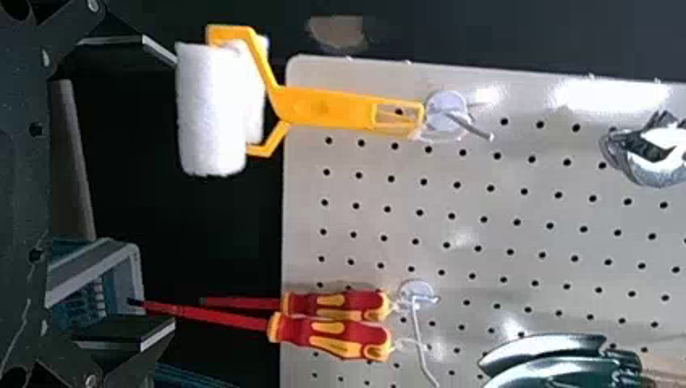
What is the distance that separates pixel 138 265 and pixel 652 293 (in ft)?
1.53

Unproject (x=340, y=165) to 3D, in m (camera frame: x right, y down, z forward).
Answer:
(-0.003, -0.024, 0.316)

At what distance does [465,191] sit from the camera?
311 mm

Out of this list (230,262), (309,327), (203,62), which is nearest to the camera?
(203,62)

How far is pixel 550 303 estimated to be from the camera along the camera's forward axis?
33.2cm

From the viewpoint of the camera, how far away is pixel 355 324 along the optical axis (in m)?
0.28

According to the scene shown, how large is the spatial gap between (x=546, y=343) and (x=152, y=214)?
408mm

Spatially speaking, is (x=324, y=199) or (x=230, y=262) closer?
(x=324, y=199)

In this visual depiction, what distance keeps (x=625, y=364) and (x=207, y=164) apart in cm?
34.1

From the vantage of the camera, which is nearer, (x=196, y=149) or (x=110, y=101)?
(x=196, y=149)

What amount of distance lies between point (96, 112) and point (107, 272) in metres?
0.18

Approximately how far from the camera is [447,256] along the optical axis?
329 mm

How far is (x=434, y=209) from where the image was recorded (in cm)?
31.8

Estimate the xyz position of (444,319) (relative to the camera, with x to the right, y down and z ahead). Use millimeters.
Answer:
(101, 127, 349)

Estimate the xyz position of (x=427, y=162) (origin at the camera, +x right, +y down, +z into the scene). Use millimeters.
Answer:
(74, -27, 307)

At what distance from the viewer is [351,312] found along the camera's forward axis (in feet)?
1.05

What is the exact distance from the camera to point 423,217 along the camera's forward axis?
0.32m

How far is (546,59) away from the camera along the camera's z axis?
1.008ft

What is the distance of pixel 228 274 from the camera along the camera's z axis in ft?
1.34

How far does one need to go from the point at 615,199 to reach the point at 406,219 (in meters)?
0.18

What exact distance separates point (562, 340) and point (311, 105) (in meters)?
0.26

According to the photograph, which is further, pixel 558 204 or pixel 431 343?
pixel 431 343

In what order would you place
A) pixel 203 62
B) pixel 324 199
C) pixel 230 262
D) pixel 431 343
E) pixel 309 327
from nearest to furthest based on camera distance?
pixel 203 62, pixel 309 327, pixel 324 199, pixel 431 343, pixel 230 262
